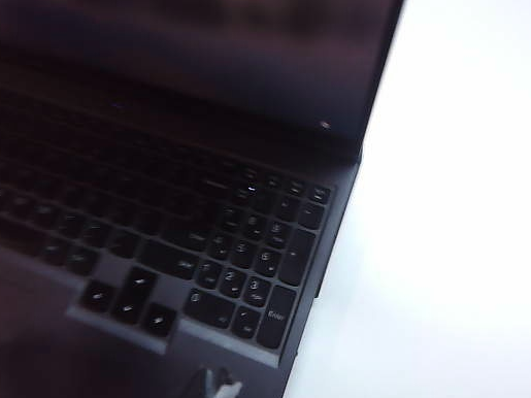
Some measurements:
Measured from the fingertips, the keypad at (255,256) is 8 inches away.
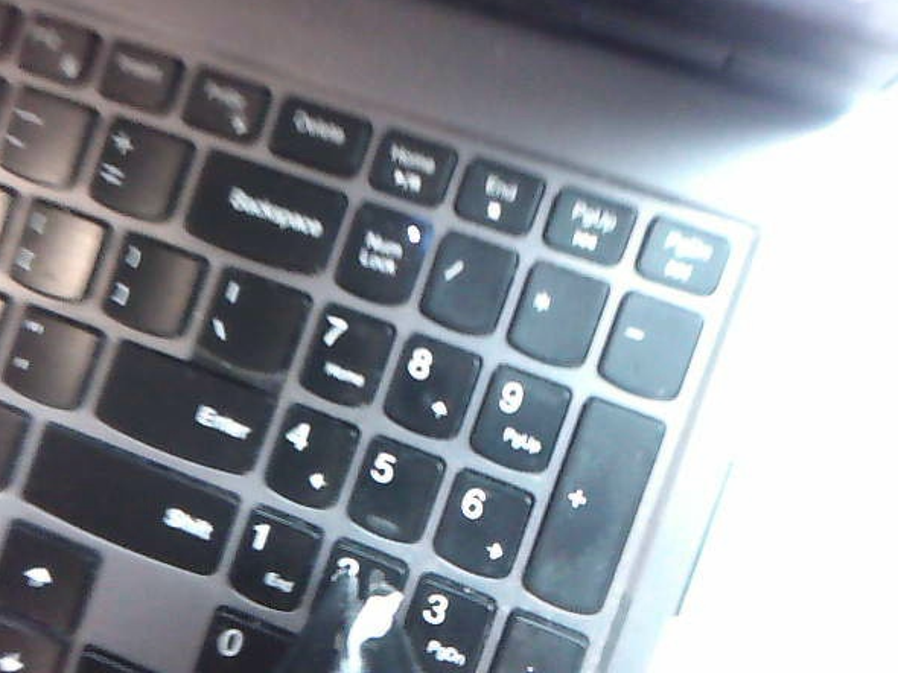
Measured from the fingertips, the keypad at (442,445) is 1 inch away.
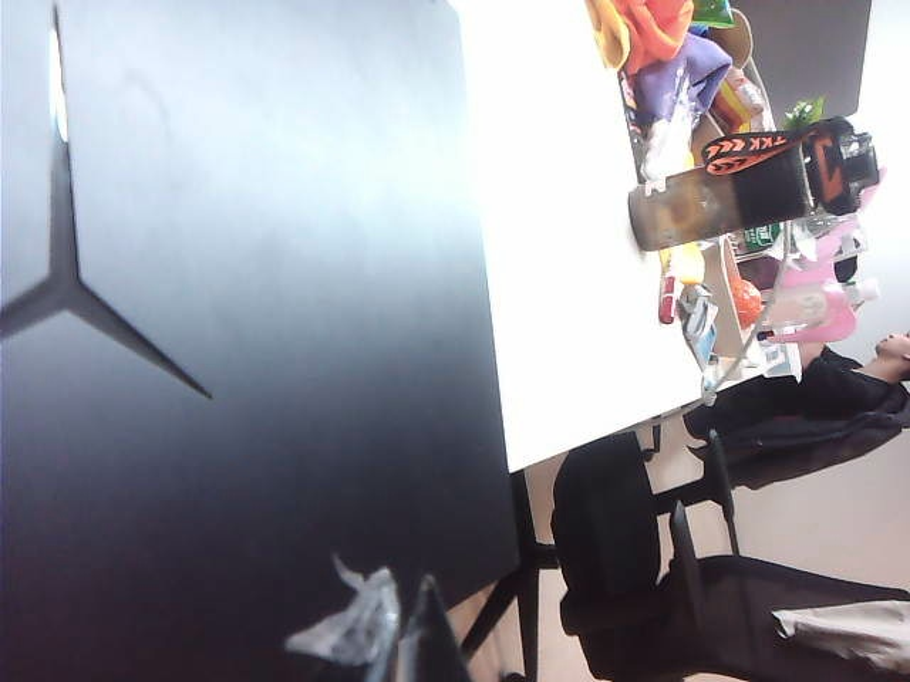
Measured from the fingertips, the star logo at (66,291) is 3 inches away.
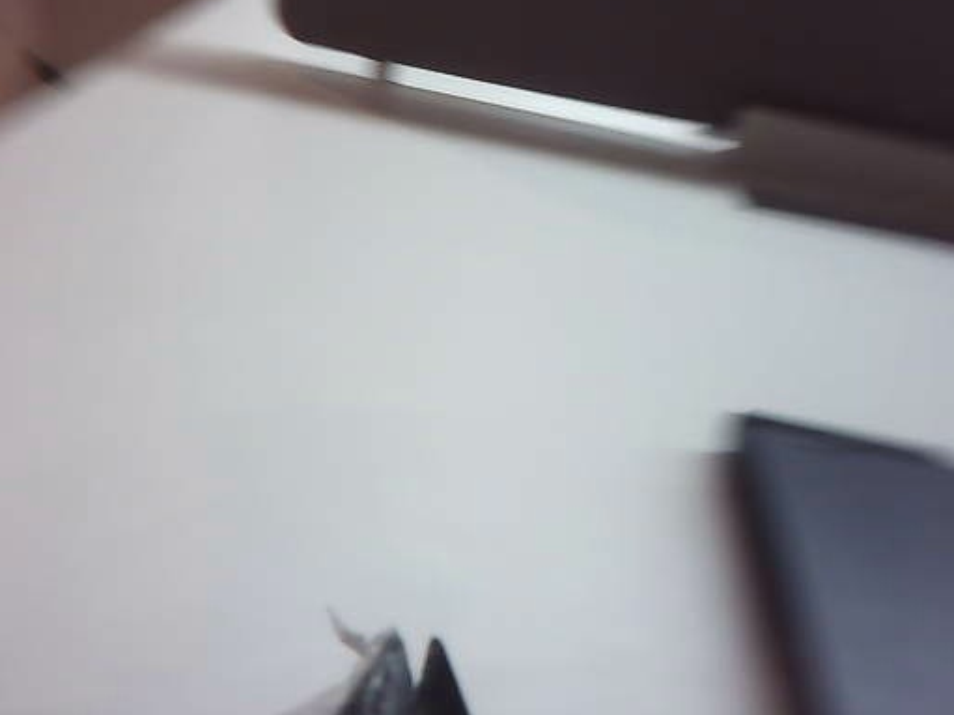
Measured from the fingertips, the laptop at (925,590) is 11 inches away.
